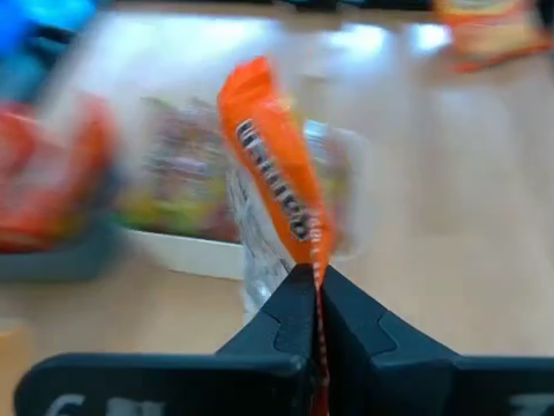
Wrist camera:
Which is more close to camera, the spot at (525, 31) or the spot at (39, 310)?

Closer: the spot at (39, 310)

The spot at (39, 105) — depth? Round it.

0.49 m.

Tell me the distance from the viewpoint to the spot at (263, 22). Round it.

0.61 m.

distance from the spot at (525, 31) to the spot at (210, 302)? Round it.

It's about 0.57 m.

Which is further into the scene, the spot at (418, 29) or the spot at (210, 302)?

I'd go with the spot at (418, 29).

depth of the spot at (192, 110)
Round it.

Roughly 0.34 m.

